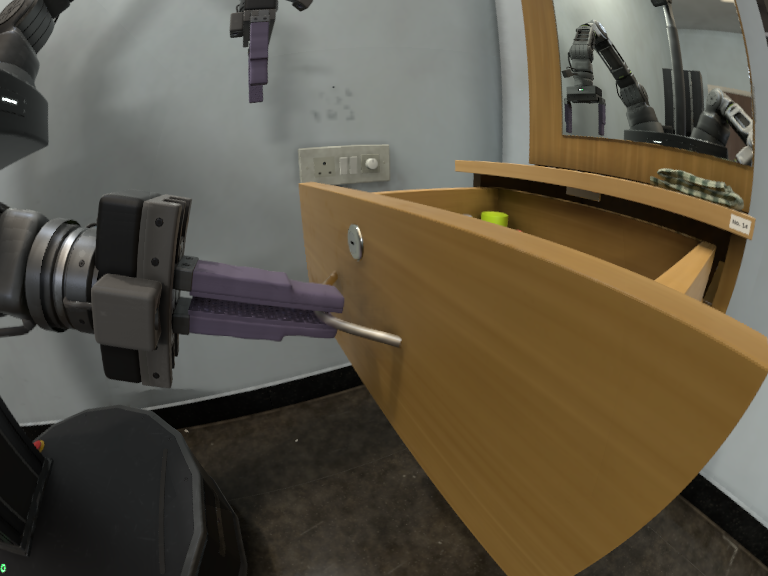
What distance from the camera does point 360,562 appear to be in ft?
1.442

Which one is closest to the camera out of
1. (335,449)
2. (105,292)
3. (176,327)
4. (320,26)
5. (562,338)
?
(562,338)

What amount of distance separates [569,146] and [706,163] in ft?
0.788

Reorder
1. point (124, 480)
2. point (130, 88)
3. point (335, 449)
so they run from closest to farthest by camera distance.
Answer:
point (124, 480) < point (130, 88) < point (335, 449)

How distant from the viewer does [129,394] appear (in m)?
0.639

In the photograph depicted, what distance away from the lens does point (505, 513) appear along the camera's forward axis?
0.101m

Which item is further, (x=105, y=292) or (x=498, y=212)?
(x=498, y=212)

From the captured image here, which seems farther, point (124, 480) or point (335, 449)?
point (335, 449)

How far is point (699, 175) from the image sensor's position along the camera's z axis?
0.750 feet

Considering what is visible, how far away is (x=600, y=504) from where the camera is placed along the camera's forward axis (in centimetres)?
5.8

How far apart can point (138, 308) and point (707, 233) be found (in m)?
0.746

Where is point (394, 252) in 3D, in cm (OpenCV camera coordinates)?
(0.5, -1.8, 15.2)

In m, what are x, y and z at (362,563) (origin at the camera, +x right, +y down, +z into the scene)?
(-0.043, 0.550, 0.438)

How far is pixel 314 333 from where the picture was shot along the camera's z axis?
0.639 feet

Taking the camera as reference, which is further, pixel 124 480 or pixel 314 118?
pixel 314 118

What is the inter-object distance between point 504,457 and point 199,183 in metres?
0.721

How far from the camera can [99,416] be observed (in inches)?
17.36

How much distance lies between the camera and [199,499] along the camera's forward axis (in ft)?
1.109

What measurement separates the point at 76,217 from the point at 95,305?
2.296ft

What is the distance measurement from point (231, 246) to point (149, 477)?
1.727 ft

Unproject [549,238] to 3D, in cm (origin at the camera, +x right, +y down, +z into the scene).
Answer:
(22.0, -6.6, 36.4)

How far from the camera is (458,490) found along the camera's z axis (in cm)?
13.6

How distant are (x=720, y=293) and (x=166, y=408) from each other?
1.146m
